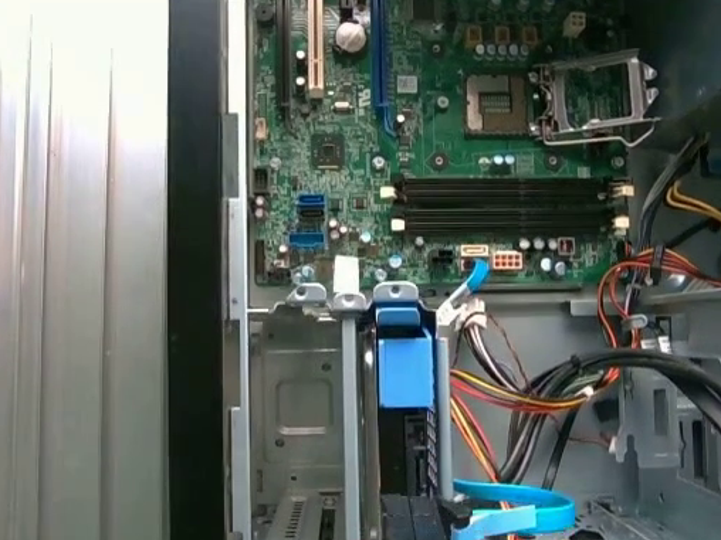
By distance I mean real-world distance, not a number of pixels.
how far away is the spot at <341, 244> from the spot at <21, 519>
10.7 in
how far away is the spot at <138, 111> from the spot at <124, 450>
8.9 in
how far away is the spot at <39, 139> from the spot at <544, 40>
13.5 in
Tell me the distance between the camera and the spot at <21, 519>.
13.9 in
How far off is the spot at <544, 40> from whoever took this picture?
14.8 in
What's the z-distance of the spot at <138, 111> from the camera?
15.1 in
